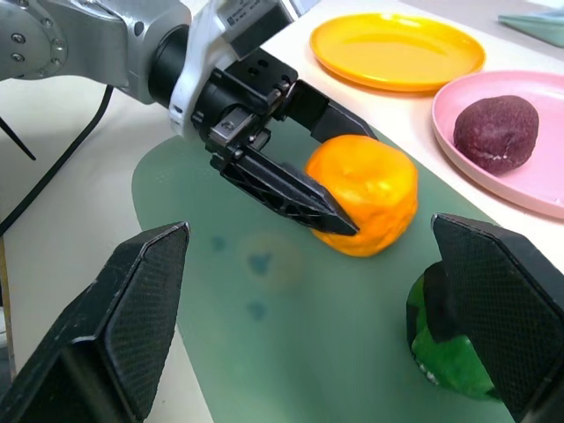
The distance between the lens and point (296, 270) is 215mm.
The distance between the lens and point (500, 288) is 70mm.
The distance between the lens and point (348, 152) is 198mm.
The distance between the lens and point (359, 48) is 447mm.
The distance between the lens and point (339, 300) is 201mm.
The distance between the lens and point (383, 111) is 347mm.
